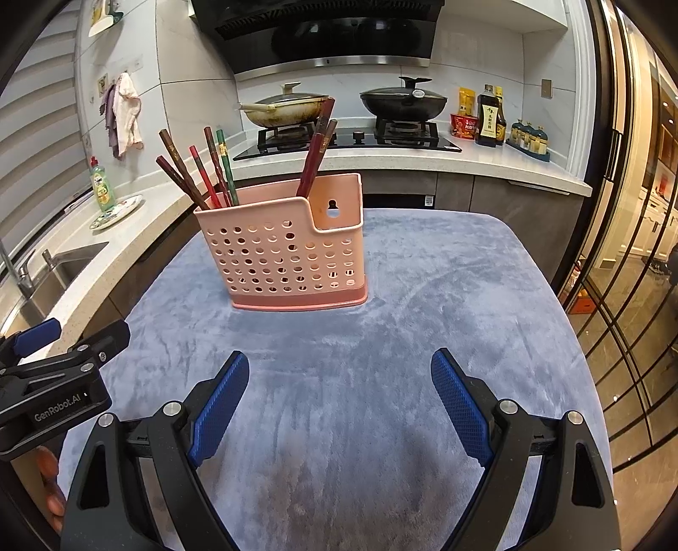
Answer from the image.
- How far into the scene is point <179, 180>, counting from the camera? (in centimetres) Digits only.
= 21.9
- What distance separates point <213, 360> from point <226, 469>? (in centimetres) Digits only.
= 13.1
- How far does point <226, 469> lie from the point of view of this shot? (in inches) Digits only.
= 7.0
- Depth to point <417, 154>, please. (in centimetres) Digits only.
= 65.4
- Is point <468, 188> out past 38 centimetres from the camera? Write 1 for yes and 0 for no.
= 1
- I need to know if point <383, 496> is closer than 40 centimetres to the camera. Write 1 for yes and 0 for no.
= 1
